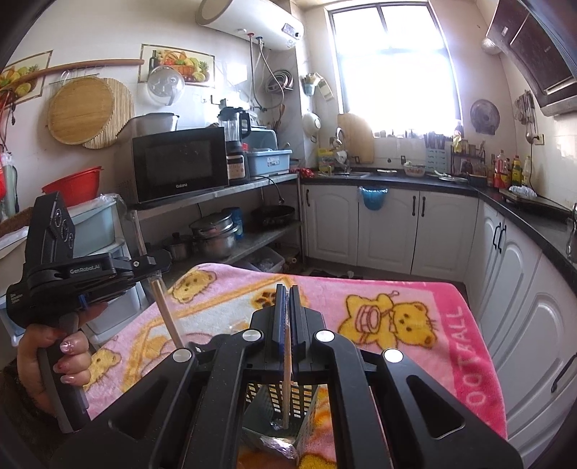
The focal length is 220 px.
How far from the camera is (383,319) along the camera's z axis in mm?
412

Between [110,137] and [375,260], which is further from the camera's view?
[375,260]

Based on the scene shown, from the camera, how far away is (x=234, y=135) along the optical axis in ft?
3.587

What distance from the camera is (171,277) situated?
0.921 metres

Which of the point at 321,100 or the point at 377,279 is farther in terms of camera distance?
the point at 321,100

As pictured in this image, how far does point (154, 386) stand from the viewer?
0.049 meters

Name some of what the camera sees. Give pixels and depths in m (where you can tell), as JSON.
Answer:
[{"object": "microwave", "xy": [180, 164], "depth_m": 0.758}, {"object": "black slotted utensil holder", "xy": [299, 404], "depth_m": 0.204}, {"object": "pink blanket-covered table", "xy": [360, 288], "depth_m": 0.531}, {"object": "wooden chopstick", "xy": [287, 378]}, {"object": "steel shelf", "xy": [252, 180]}]

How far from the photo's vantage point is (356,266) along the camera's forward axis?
1586 mm

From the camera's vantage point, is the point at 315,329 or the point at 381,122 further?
the point at 381,122

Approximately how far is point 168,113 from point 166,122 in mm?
37

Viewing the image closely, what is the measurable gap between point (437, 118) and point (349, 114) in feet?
2.678

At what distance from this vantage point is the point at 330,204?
152.1cm

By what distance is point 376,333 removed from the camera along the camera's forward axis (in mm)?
378

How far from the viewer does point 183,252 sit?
3.546ft

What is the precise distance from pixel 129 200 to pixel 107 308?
44.9cm

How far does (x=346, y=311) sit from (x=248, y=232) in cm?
104.9

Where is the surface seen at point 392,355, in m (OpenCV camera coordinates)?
(0.038, 0.042, 0.064)

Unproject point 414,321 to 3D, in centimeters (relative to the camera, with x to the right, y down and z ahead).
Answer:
(26.9, 17.7, 38.6)
